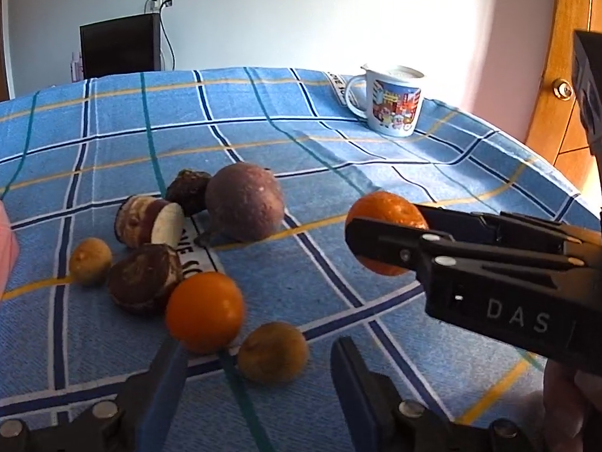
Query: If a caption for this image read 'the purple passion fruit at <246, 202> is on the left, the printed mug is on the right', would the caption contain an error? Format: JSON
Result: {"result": "no"}
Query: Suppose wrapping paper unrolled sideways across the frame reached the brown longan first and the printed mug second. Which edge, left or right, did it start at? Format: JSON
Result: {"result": "left"}
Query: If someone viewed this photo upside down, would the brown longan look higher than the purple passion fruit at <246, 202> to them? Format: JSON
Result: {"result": "yes"}
